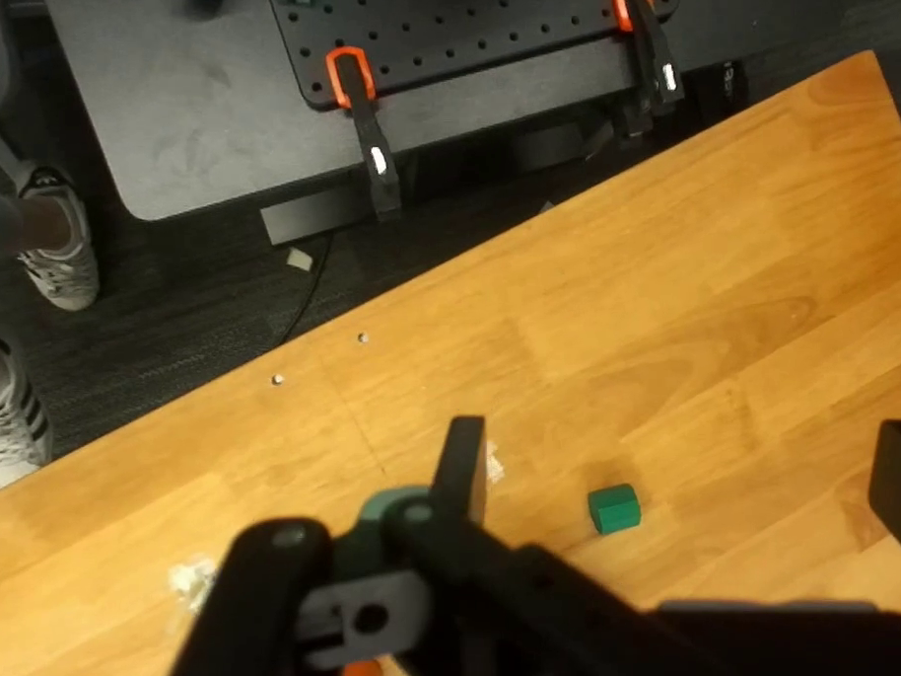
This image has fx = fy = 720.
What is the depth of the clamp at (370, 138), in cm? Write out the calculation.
Real size ≈ 12.0 cm
Edge pixels: (340, 48), (396, 213)
Apparent size = √((396 - 340)² + (213 - 48)²) = 174 px
Depth = focal length × real size / apparent size = 720 × 12.0 / 174 = 49.7 cm
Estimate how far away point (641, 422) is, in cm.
68.0
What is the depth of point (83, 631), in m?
0.61
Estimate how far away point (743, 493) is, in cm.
70.4
